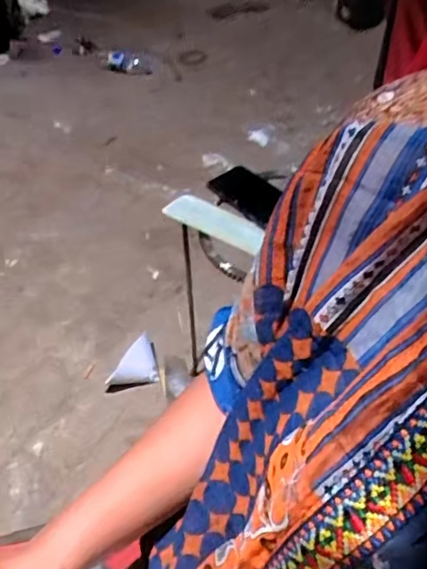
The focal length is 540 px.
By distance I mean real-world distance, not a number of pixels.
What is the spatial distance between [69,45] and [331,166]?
77.09 inches

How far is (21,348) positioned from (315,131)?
1.01 m

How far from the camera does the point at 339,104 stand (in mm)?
1677

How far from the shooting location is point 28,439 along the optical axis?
3.350ft

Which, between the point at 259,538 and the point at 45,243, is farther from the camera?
the point at 45,243

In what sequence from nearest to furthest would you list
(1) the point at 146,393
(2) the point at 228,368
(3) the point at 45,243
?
(2) the point at 228,368, (1) the point at 146,393, (3) the point at 45,243

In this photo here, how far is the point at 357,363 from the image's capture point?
0.884 feet

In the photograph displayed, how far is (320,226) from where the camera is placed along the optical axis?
0.28m

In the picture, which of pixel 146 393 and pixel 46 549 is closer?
pixel 46 549

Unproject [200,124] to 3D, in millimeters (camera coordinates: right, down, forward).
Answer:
(-41, -493, 1649)

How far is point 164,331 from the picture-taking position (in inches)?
45.30

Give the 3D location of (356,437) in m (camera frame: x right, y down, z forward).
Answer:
(0.066, 0.071, 0.248)

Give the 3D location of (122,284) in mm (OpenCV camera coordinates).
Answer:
(-215, 1, 1269)

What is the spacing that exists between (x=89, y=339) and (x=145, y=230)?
12.58 inches

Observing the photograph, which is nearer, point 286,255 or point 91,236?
point 286,255

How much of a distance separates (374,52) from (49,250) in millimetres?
1223

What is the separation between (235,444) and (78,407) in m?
0.75

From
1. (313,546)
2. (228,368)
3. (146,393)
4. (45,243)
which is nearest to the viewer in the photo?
(313,546)

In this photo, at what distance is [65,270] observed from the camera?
4.293 ft

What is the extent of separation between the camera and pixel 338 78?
5.715ft

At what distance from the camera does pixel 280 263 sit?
31.9 centimetres

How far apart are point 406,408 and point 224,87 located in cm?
160.4

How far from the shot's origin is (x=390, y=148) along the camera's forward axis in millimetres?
247
